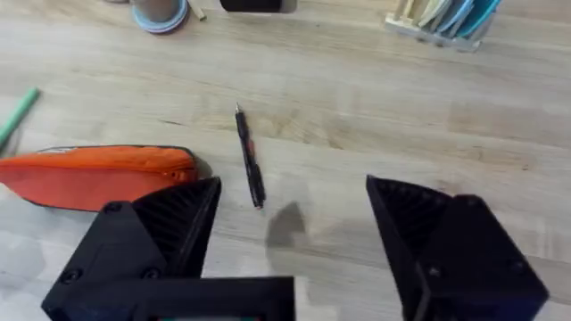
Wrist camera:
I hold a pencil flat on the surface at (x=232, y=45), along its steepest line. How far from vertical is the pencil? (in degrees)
90
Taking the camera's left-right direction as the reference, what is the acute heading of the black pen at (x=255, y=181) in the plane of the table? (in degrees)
77
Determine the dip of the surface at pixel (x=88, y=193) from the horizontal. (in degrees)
53
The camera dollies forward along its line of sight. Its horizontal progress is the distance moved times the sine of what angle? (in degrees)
14
